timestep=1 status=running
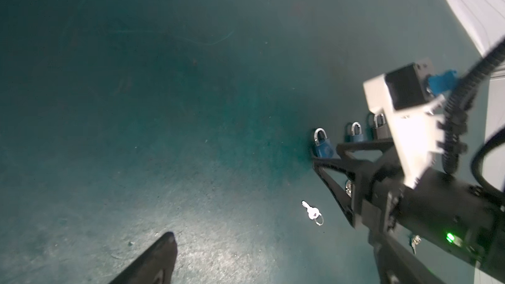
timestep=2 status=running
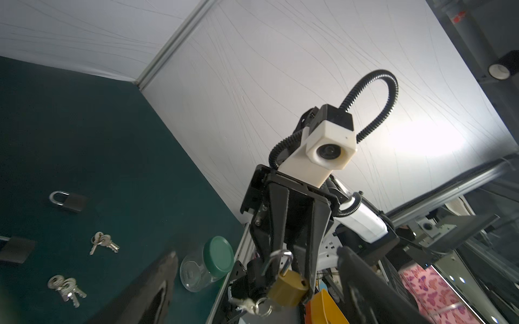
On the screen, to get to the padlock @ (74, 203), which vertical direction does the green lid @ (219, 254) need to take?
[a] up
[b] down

a

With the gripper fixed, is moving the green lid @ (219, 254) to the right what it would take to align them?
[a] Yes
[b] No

a

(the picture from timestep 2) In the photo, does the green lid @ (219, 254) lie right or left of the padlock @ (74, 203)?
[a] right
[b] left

a

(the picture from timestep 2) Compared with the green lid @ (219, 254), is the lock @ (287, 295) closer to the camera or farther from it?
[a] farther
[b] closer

b

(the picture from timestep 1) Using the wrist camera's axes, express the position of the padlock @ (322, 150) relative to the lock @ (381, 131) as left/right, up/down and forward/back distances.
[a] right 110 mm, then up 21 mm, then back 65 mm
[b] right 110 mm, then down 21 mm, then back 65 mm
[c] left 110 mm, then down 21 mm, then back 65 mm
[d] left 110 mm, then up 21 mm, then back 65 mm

c

